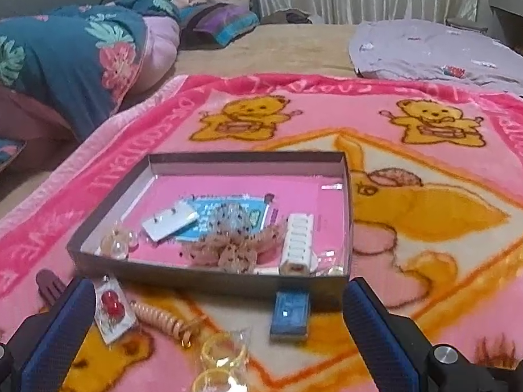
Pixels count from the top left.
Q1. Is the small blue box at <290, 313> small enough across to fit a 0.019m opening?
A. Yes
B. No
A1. B.

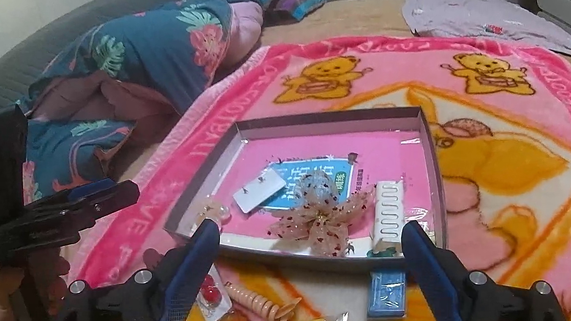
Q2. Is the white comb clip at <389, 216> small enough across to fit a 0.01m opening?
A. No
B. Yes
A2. A.

